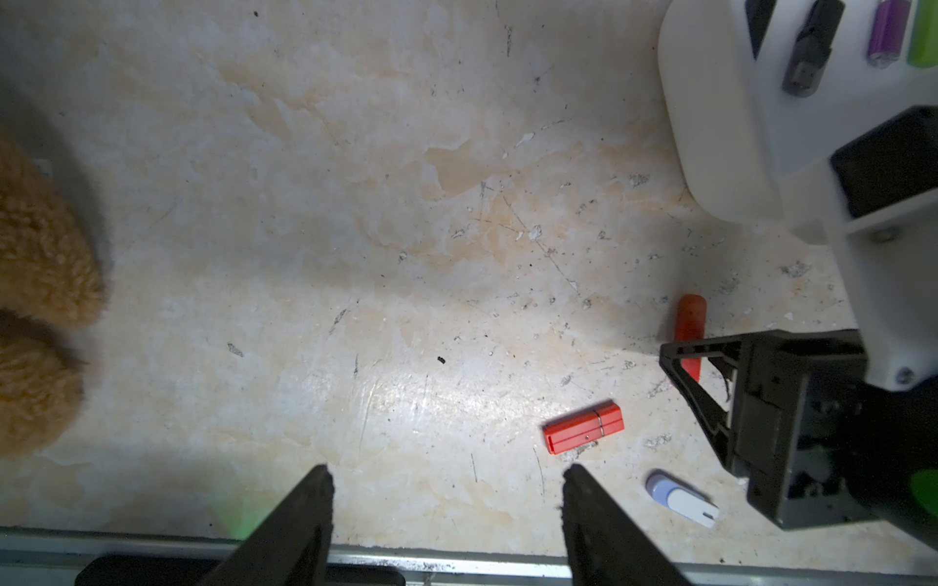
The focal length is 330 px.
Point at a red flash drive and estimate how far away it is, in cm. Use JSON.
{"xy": [587, 426], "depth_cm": 22.4}
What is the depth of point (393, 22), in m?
0.191
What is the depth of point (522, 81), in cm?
20.3
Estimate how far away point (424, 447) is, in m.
0.219
